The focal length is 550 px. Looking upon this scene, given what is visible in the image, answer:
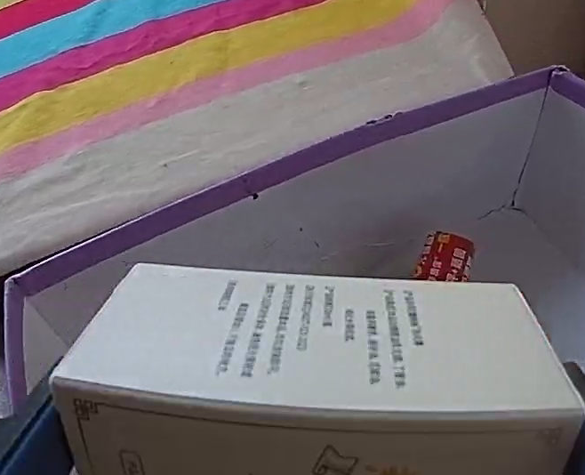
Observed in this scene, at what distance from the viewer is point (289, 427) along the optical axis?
0.083 metres

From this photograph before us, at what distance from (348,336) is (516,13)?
817mm

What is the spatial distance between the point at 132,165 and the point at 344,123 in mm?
103

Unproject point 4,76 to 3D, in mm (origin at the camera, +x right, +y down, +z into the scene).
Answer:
(-189, -101, 310)

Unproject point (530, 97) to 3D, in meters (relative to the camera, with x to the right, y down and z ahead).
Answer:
(0.128, -0.074, 0.267)

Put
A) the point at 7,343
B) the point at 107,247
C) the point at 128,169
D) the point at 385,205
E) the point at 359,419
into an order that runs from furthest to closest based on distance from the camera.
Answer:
the point at 385,205, the point at 128,169, the point at 107,247, the point at 7,343, the point at 359,419

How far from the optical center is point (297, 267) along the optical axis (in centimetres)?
28.8

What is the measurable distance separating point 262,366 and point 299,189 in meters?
0.159

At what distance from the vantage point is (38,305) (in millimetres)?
212

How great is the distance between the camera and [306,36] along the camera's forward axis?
1.014 ft

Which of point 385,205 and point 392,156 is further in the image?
point 385,205

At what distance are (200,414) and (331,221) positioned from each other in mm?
194

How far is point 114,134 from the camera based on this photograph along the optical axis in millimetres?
263

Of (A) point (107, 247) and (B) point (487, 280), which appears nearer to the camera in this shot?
(A) point (107, 247)

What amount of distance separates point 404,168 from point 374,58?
0.070 m

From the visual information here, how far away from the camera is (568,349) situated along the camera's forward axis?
28.0 centimetres

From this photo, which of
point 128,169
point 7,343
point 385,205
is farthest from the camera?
point 385,205

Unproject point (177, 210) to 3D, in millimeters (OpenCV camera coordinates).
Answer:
(-47, -11, 221)

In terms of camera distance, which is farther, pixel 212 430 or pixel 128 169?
pixel 128 169

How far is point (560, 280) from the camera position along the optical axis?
30.9cm

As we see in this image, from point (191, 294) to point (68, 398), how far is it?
3.6 centimetres

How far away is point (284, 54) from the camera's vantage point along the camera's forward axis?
297mm

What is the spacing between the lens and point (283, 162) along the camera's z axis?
9.27 inches
